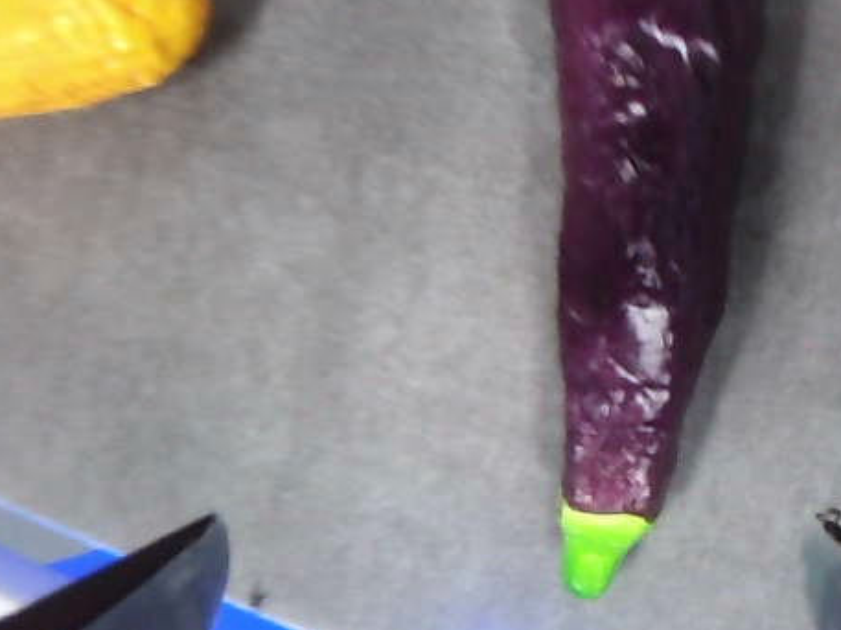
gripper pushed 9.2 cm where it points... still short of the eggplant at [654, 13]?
no
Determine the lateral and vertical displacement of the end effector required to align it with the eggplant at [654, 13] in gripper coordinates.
It's 24 mm right and 79 mm up in the gripper's frame.
